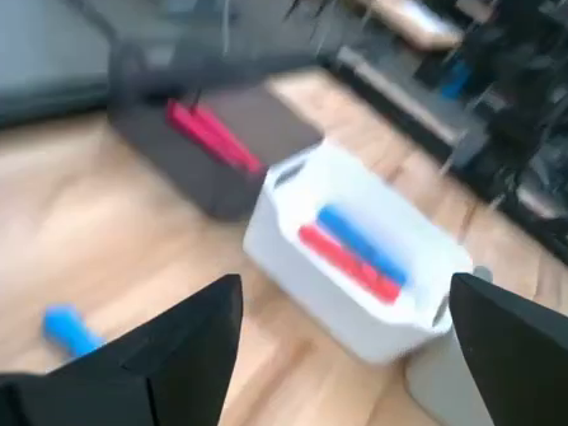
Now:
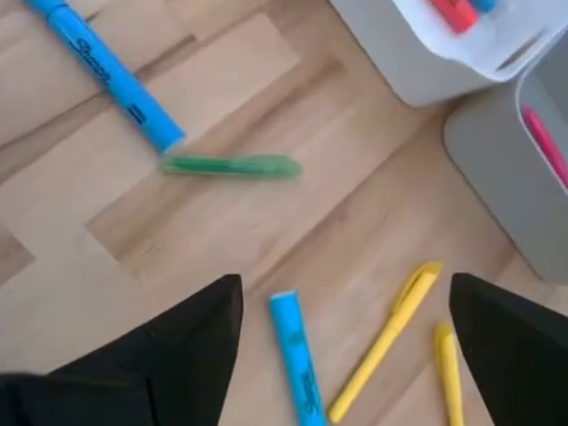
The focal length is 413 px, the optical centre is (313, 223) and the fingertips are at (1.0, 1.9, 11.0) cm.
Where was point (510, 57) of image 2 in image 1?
[436, 315]
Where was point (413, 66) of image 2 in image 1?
[371, 334]
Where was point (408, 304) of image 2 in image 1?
out of view
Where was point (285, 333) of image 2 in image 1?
out of view
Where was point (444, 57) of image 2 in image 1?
[389, 322]
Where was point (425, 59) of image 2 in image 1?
[374, 326]
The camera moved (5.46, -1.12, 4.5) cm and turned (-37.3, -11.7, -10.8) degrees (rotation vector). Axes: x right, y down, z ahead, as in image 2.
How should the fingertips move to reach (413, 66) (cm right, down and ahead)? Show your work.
In image 1: (371, 334)
Lens distortion: small
Corrected for the turn = (371, 334) rotated by (37.3, 11.7, 10.8) degrees = (470, 73)
Parallax in x = 470 - 413 = 57 px
Pixels from centre = 470 - 313 = 157 px
Depth = (focal length × move right - pixels from centre × move ahead) / parallax = (413 × 5.46 - 157 × 4.5) / 57 = (2254.98 - 706.5) / 57 = 1548.48 / 57 = 27.2 cm
Right of the camera = (x - centre x) × depth / focal length = (413 - 313) × 27.2 / 413 = 6.6 cm
Down from the camera = (y - centre y) × depth / focal length = (66 - 223) × 27.2 / 413 = -10.3 cm
From the fingertips = (right, down, depth) - fingertips = (6.6, -10.3, 27.2) - (1.0, 1.9, 11.0) = (5.6, -12.2, 16.2) cm
Between the fingers? no
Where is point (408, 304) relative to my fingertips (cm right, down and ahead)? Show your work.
In image 1: out of view, so can't triangulate
Depth by eye ≈ 29.6 cm
Right of the camera = (x - centre x) × depth / focal length = (408 - 313) × 29.6 / 413 = 6.8 cm
Down from the camera = (y - centre y) × depth / focal length = (304 - 223) × 29.6 / 413 = 5.8 cm
From the fingertips = (right, down, depth) - fingertips = (6.8, 5.8, 29.6) - (1.0, 1.9, 11.0) = (5.8, 3.9, 18.6) cm
Between the fingers? no
